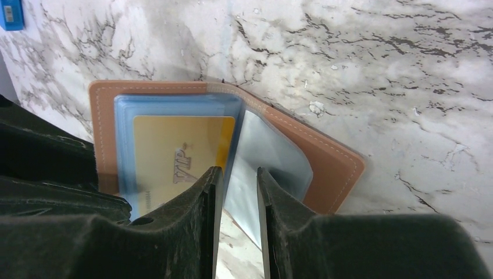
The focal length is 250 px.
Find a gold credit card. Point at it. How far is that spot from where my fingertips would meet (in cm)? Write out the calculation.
Where the fingertips would meet: at (238, 173), depth ≈ 14.9 cm
Gold credit card: at (182, 142), depth ≈ 14.3 cm
Ahead = object depth - fingertip depth = 14.3 - 14.9 = -0.6 cm
Right of the fingertips ≈ -3.2 cm
Down from the fingertips ≈ -1.8 cm
Straight-line distance = sqrt(ahead^2 + right^2 + down^2) = sqrt((-0.6)^2 + (-3.2)^2 + (-1.8)^2) = 3.7 cm
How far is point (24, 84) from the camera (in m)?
0.43
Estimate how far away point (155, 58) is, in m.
0.19
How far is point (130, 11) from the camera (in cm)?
18.6
